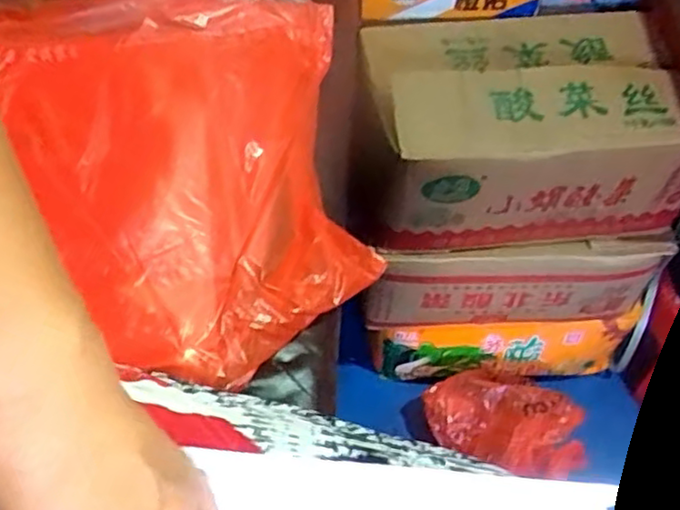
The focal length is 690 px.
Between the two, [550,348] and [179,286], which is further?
[550,348]

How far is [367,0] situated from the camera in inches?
34.70

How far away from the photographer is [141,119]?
54.5cm

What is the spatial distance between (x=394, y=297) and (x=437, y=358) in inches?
7.04

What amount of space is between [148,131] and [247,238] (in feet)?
0.40

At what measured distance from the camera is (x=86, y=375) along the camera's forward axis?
0.26 m

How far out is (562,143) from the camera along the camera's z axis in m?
0.75

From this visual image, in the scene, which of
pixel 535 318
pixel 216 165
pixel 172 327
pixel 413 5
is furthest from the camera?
pixel 535 318

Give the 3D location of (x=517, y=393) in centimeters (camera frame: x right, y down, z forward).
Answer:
(24.8, 19.4, 97.0)

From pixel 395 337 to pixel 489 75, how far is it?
1.317 ft

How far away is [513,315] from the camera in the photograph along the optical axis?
968 mm

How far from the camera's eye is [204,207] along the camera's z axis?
1.652 feet

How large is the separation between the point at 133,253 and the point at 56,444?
0.24 m

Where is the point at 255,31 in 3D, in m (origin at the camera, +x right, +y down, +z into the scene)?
(-0.077, -0.203, 0.633)

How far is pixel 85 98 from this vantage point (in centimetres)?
55.2

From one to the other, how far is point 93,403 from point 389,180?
0.52m

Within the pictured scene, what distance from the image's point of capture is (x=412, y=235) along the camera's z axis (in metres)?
0.83

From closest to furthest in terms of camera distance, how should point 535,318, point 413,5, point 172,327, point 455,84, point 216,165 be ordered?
point 172,327 < point 216,165 < point 455,84 < point 413,5 < point 535,318

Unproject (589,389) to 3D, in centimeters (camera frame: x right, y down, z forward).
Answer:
(40.6, 22.0, 113.5)

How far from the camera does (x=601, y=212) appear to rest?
838 mm

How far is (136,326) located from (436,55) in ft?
1.80

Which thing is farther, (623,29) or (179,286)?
(623,29)
